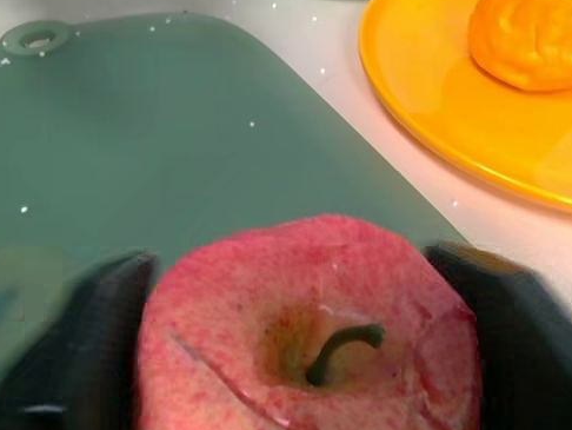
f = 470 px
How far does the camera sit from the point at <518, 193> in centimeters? roughly 18.5 cm
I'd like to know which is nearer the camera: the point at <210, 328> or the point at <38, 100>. the point at <210, 328>
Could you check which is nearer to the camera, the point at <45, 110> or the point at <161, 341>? the point at <161, 341>
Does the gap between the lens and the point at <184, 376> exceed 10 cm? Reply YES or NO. NO
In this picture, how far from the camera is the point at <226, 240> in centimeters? roughly 8.0 cm
